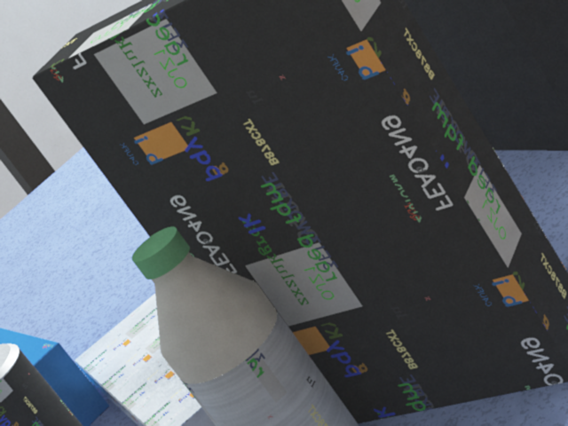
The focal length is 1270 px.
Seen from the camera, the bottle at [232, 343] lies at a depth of 69 cm.
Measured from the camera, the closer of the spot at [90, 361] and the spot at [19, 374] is the spot at [19, 374].
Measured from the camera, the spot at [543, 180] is 93 cm away.
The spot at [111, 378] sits 101 cm from the camera.
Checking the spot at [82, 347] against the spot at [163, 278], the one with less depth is the spot at [163, 278].
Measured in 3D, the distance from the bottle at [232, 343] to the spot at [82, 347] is 50 cm.
